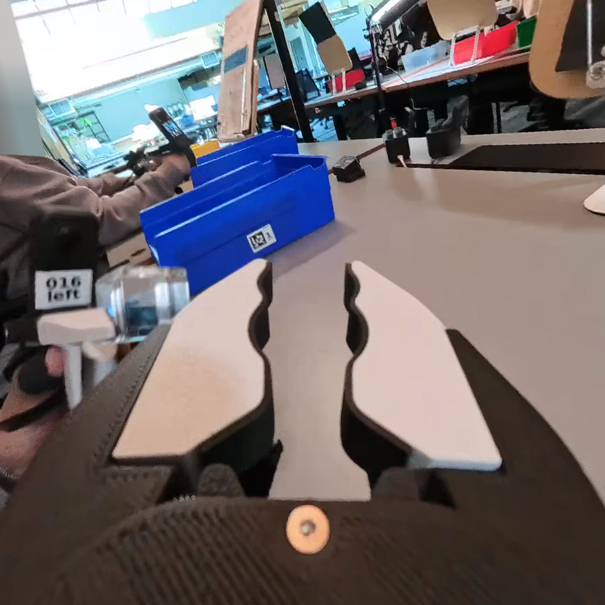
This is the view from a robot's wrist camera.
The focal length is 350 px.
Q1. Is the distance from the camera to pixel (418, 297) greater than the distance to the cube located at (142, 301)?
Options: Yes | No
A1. Yes

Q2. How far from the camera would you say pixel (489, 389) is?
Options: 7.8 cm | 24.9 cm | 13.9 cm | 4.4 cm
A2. 7.8 cm

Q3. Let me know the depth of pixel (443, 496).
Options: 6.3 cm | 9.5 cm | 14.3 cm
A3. 6.3 cm

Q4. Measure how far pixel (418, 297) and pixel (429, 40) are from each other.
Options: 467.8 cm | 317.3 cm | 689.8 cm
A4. 317.3 cm

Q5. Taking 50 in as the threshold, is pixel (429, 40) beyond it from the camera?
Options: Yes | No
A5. Yes

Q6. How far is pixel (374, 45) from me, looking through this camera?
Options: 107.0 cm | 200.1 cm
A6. 200.1 cm

